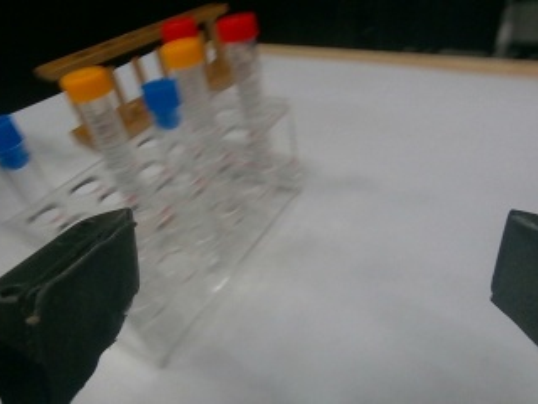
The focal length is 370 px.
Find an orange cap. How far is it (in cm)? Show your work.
Location: (88, 85)
Edge pixels: (66, 92), (110, 74)
Size in the image = √((110 - 66)² + (92 - 74)²) = 48 px
True size ≈ 2.2 cm
Distance from the camera = focal length · true size / size in the image = 370 · 2.2 / 48 = 17.0 cm
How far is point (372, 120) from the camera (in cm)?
34.9
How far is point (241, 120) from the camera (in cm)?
22.9
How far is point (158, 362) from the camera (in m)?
0.184
